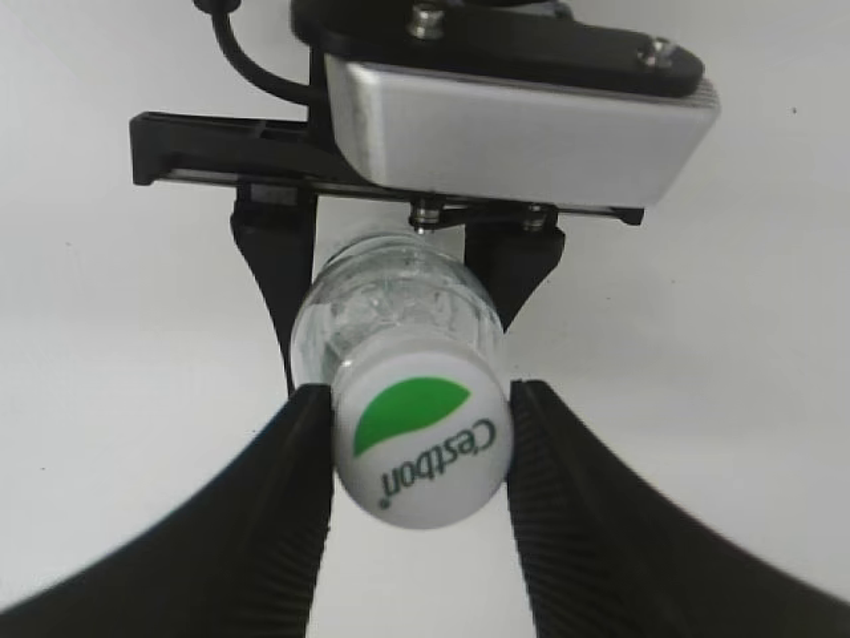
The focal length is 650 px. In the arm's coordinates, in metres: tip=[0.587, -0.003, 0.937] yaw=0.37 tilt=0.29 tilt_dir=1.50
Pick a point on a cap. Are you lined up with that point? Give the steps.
Cap: pixel (421, 453)
Going straight down, the gripper lands at: (422, 430)
Offset right in the picture ≈ -0.002 m
Offset up in the picture ≈ 0.001 m
Picture right, in the arm's axes = (cos(yaw), sin(yaw)) = (cos(0.37), sin(0.37)) = (0.932, 0.362)
Picture up, in the arm's axes = (-sin(yaw), cos(yaw)) = (-0.362, 0.932)
Move = offset right * picture right + offset up * picture up = -0.002 * (0.932, 0.362) + 0.001 * (-0.362, 0.932) = (-0.002, 0.000) m
Target = tip + move = (0.587, -0.003) + (-0.002, 0.000) = (0.585, -0.003) m
Length of the move = sqrt((-0.002)^2 + 0.000^2) = 0.002 m
Lined up (within 0.02 m)? 0.002 < 0.02, so yes
